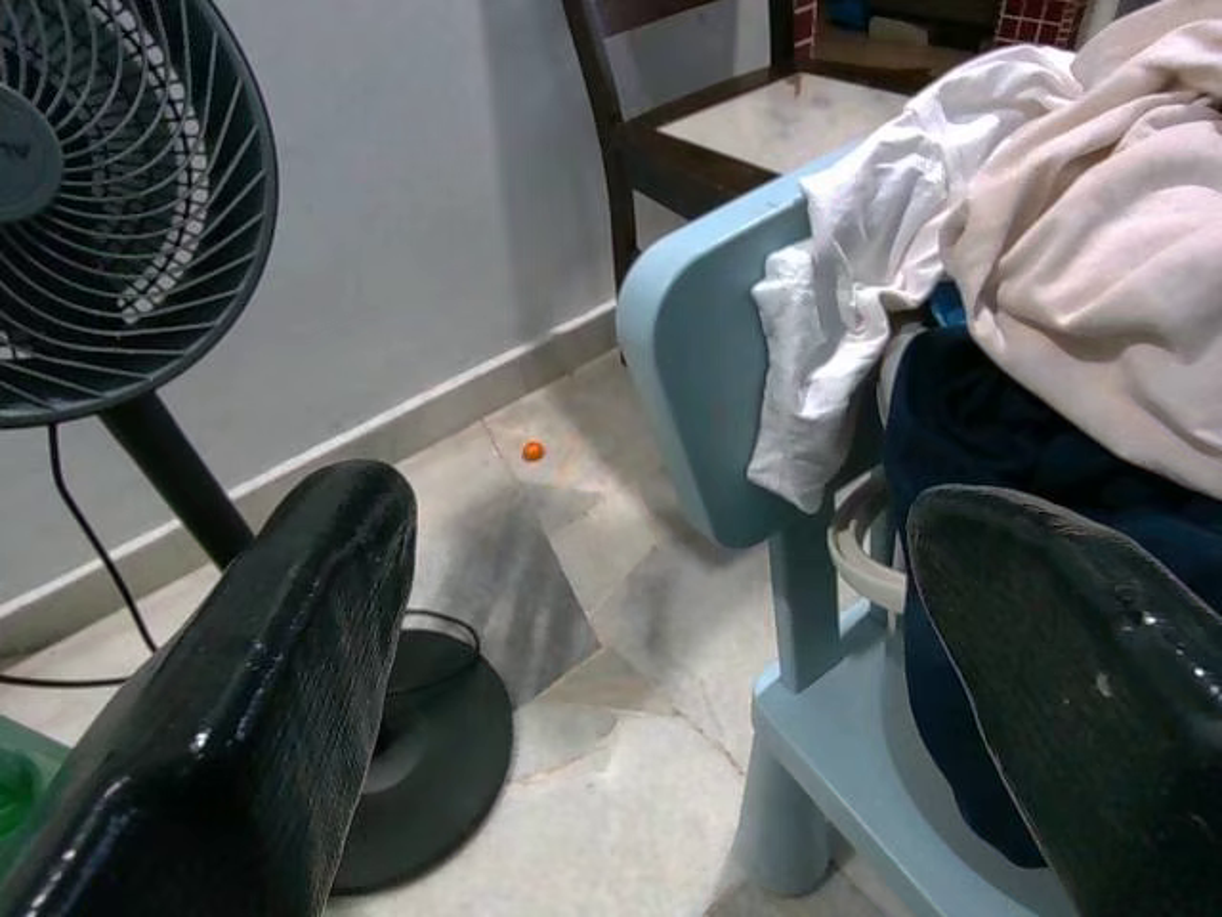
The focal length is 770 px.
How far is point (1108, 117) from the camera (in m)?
0.253
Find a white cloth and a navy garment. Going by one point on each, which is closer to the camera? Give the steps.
White cloth: at (829, 287), depth ≈ 34.2 cm
Navy garment: at (965, 425), depth ≈ 28.5 cm
Depths: 28.5 < 34.2
Closer: navy garment
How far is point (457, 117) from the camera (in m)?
1.028
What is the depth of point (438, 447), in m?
1.255
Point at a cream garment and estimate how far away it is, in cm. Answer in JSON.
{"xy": [1083, 237], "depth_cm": 24.3}
